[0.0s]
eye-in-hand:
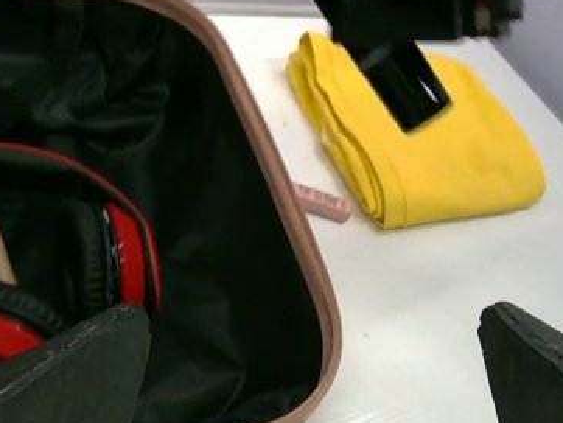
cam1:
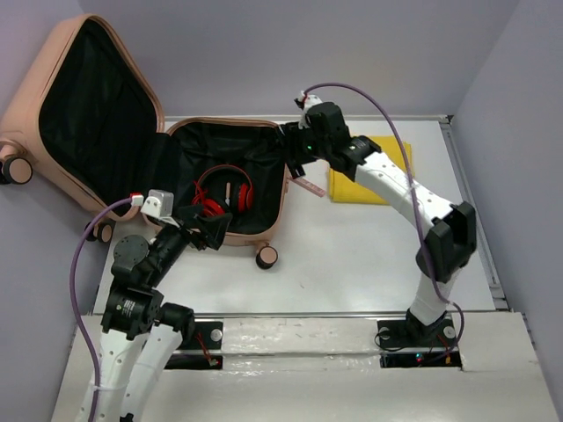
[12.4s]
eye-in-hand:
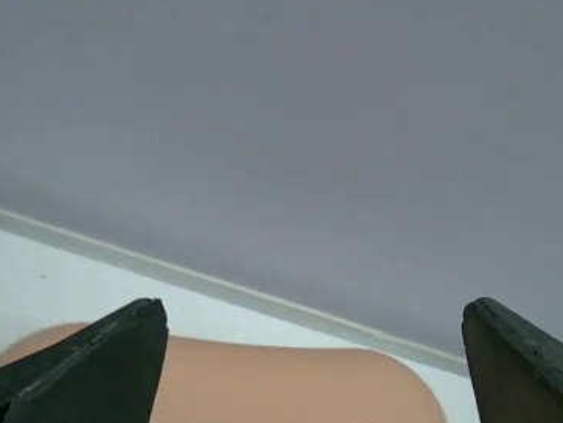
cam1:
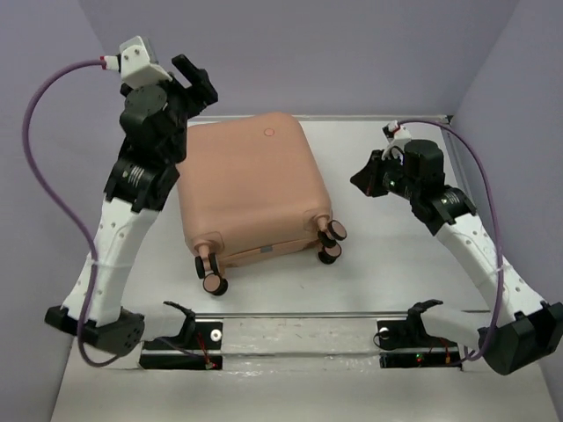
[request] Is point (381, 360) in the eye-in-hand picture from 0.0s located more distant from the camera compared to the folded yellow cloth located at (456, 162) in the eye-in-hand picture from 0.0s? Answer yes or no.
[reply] no
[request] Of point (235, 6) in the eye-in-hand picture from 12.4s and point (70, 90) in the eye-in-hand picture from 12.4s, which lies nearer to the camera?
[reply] point (235, 6) in the eye-in-hand picture from 12.4s
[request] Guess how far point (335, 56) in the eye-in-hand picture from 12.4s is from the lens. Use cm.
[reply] about 54 centimeters
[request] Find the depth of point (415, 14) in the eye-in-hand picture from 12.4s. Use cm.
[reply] about 51 centimeters
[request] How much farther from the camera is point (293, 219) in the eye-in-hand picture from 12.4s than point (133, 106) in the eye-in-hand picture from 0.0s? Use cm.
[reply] 10 centimeters
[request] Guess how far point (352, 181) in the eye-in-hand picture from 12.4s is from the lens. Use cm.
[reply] about 64 centimeters
